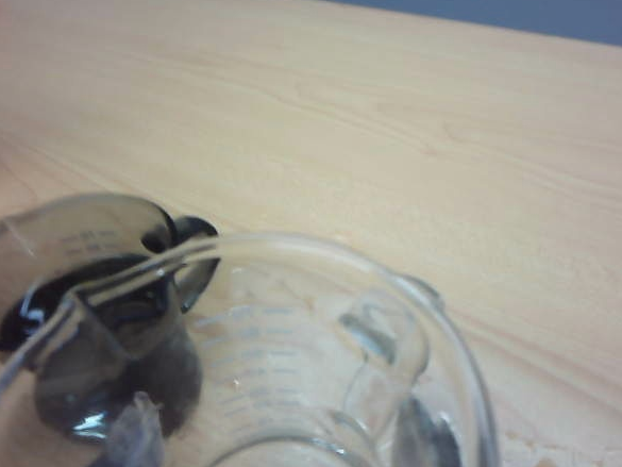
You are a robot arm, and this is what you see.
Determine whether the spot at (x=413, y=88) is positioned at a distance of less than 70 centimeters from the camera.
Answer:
yes
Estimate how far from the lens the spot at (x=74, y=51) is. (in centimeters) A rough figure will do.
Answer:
42
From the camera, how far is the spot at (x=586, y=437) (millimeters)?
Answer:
152
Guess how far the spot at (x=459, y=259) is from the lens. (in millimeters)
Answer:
214
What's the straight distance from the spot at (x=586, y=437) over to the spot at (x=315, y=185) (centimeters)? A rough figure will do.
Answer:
16
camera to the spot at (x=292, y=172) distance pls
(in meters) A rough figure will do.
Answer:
0.27
